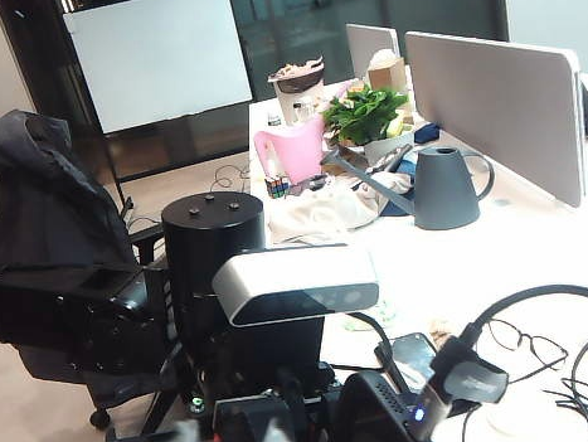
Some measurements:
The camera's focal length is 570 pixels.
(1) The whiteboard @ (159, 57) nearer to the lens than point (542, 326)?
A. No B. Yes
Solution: A
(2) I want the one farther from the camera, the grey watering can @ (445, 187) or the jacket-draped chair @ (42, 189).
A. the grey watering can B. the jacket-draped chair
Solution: B
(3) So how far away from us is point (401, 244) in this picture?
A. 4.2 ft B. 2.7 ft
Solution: A
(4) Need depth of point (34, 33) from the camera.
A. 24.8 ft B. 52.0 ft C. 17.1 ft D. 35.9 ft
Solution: C
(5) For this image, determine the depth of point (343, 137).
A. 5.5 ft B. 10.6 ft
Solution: A
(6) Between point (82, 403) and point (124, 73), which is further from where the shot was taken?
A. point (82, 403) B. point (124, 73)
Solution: B
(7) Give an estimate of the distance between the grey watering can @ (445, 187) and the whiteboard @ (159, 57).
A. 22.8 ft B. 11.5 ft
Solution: B
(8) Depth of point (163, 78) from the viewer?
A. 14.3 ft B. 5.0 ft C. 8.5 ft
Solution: A
